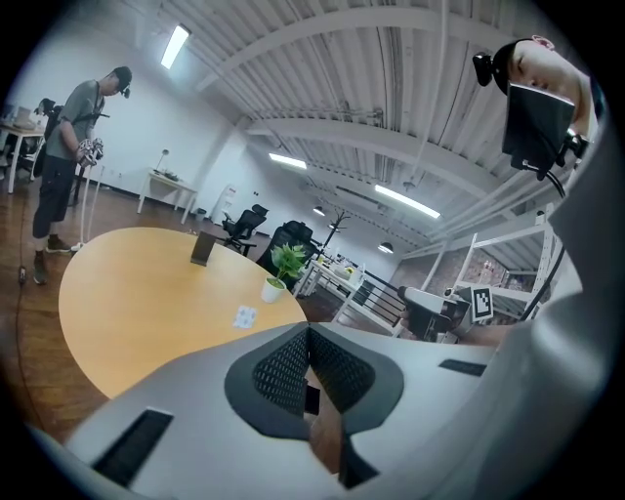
distance from camera to the surface at <207, 326>, in feet?

The camera is 1.2 ft from the surface at <207, 326>.

Looking at this photo, what's the depth of the card stand seen at <203, 248>, in feet?

I'd say 2.1 ft.

If I'm looking through this camera, how far away is the plant seen at <286, 262>, in feet?

The camera is 2.1 ft from the plant seen at <286, 262>.

camera to the surface at <328, 308> longer than camera to the surface at <328, 299>?

nope

Camera-to-surface at <376, 232> range, in feet?

Maybe 17.3 ft.

I'd like the distance from the camera to the surface at <204, 171>. [feet]

It's about 10.1 ft away.

